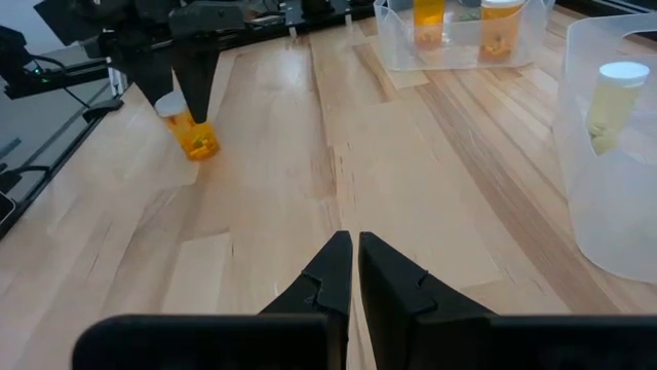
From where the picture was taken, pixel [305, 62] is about 528 millimetres away.
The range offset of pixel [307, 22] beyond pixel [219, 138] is 221 millimetres.
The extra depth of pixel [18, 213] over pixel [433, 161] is 52 millimetres.
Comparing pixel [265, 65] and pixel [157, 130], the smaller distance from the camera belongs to pixel [157, 130].
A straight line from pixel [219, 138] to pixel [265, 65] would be 212 millimetres long.
